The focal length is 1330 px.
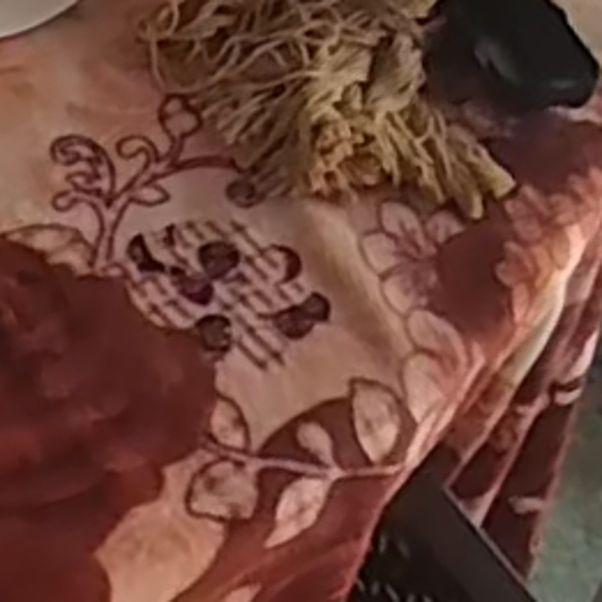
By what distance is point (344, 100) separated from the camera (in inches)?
23.48

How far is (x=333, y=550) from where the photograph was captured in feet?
1.683

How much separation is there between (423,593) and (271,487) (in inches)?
5.81

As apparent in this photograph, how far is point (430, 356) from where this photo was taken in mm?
522

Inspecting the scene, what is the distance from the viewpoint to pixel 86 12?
0.634 meters

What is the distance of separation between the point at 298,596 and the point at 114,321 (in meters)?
0.131

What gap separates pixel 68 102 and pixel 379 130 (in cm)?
14.0

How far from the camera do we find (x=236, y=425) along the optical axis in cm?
48.6

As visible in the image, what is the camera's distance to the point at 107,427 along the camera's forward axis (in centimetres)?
47.2

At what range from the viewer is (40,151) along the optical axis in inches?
22.34

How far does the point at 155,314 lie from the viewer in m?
0.516

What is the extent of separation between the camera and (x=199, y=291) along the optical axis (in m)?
0.528

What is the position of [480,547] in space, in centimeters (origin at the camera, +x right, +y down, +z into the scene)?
(7.6, 10.5, 58.0)

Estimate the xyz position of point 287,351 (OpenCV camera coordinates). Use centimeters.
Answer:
(-0.6, 1.9, 51.5)

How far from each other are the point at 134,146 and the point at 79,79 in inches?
2.04

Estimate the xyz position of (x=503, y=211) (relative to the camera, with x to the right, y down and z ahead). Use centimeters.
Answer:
(8.7, -3.9, 58.3)

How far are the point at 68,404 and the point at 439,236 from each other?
182mm

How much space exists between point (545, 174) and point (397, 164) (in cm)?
7.3
